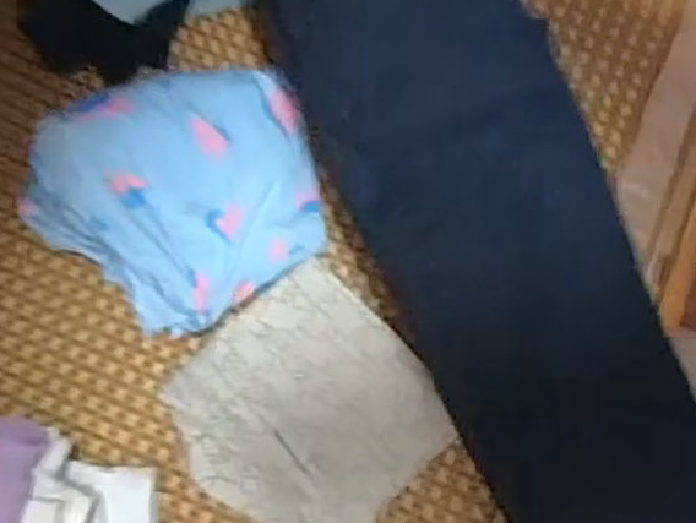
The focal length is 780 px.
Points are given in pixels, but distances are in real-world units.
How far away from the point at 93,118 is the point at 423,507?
416 millimetres

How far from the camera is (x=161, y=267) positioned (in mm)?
645

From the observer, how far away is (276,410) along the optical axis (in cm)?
61.9

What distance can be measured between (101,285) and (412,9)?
1.225ft

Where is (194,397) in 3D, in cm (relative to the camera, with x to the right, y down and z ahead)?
(-12.1, 10.7, 62.7)

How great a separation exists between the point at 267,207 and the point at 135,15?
0.701 ft

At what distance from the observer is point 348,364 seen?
0.638m

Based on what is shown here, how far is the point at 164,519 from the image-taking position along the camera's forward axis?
636 mm

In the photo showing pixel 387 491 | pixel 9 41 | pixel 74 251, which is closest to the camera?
pixel 387 491

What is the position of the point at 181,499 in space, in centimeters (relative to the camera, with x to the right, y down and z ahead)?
(-13.3, 19.0, 63.9)

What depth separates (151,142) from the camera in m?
0.645

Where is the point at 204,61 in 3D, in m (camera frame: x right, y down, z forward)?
(-0.135, -0.188, 0.731)

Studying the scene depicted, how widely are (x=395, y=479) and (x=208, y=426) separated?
0.500ft

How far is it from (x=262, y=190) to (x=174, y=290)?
11.1cm

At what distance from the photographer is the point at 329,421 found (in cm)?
61.9

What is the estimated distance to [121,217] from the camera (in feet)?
2.101

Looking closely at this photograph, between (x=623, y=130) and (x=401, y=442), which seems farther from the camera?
(x=623, y=130)

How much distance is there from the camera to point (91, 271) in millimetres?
685

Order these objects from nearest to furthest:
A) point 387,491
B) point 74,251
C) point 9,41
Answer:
point 387,491
point 74,251
point 9,41

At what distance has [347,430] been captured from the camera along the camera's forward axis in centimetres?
61.8

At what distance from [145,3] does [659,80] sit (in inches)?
18.52

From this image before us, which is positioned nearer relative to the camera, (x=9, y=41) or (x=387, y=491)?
(x=387, y=491)
